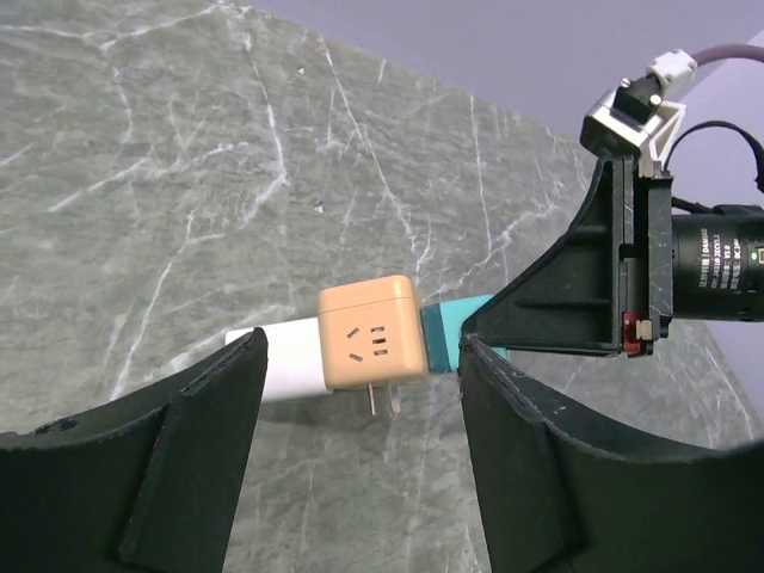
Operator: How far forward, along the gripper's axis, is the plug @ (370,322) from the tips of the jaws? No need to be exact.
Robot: 0.07 m
